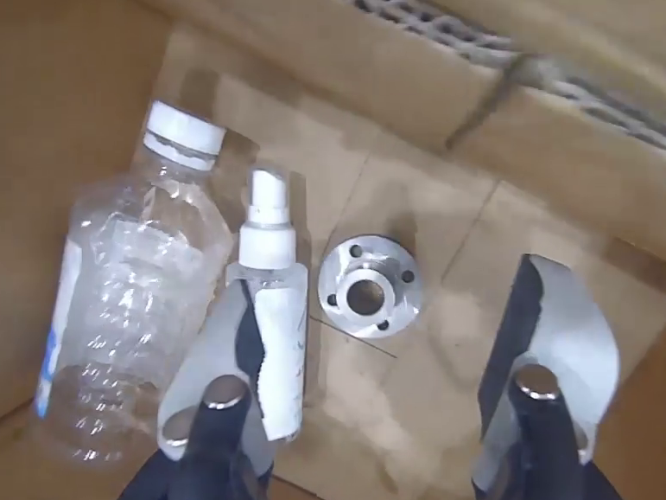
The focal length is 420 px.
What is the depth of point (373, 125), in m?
0.196
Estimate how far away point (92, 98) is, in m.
0.173
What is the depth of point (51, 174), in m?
0.172
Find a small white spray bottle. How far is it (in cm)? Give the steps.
Location: (275, 278)
Endpoints: (250, 203), (301, 423)
Span in pixels = sqrt((301 - 250)^2 + (423 - 203)^2) = 226 px
True span: about 11.2 cm
Distance from the camera = focal length * true span / span in pixels = 420 * 11.2 / 226 = 20.8 cm
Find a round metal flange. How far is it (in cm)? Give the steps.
Location: (371, 285)
Endpoints: (370, 235), (370, 339)
Span in pixels = 339 - 235 = 104 px
True span: about 5.5 cm
Distance from the camera = focal length * true span / span in pixels = 420 * 5.5 / 104 = 22.2 cm
